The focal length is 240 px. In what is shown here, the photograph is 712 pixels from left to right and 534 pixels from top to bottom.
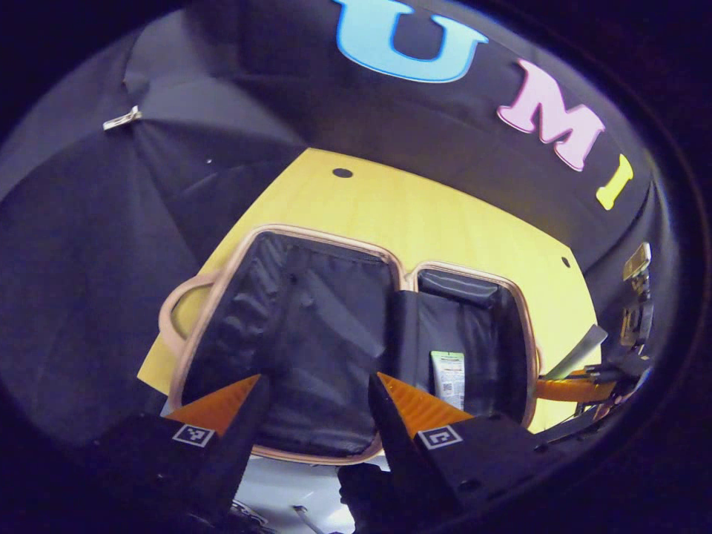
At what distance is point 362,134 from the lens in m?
0.539

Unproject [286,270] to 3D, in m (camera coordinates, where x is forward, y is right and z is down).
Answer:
(0.292, -0.088, 0.005)

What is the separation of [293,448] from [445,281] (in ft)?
1.070

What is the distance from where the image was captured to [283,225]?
1.041 ft

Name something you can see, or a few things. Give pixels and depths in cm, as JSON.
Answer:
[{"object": "table", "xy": [441, 222], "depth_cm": 54.6}, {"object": "white tube", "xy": [449, 377], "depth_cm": 27.3}, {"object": "open suitcase", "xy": [322, 348], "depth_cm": 24.4}]

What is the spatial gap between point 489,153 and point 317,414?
69.7 cm

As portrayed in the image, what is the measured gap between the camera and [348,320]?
0.273 metres

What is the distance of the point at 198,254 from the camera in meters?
0.582

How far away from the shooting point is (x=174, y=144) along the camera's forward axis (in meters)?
0.375

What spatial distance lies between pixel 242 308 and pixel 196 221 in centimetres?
46.6

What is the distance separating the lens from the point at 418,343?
0.258m

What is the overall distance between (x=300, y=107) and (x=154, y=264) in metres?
0.600

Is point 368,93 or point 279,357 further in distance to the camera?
point 368,93

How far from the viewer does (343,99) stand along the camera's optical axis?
1.411ft

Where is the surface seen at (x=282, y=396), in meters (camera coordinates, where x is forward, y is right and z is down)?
(0.196, -0.069, 0.147)

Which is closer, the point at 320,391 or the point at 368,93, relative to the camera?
the point at 320,391

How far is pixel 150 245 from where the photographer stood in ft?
1.366

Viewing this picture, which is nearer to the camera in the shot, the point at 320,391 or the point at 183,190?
the point at 320,391
